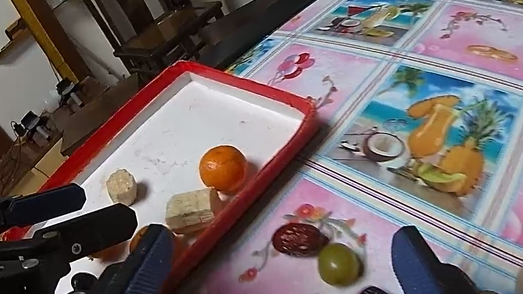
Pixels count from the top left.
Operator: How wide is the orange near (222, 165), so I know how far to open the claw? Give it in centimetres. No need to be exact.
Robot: Approx. 4 centimetres.
